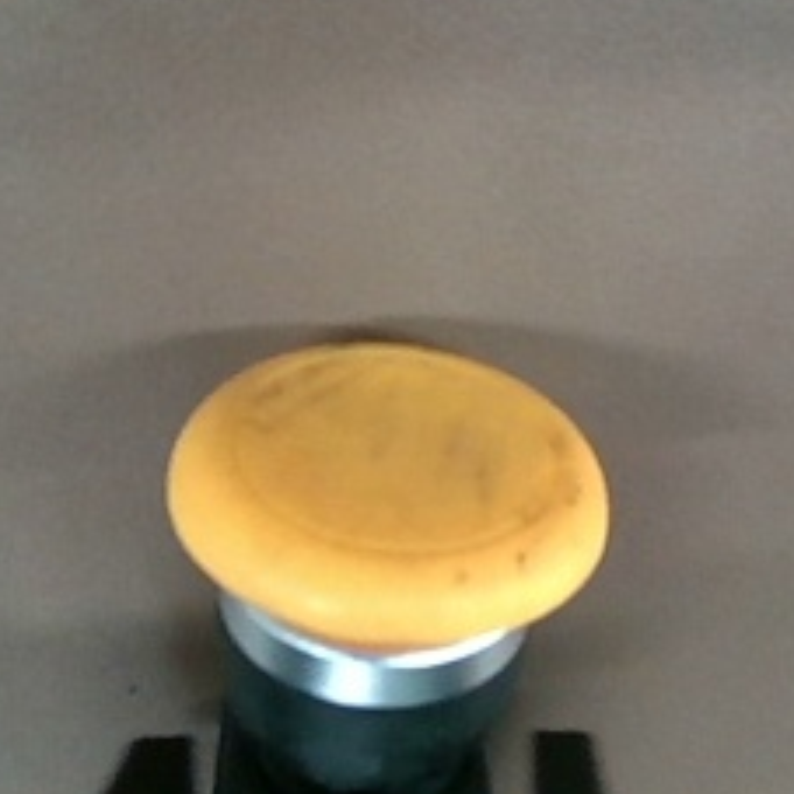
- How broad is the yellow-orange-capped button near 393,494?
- Around 3.8 cm
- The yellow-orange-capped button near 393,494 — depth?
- Around 11.6 cm
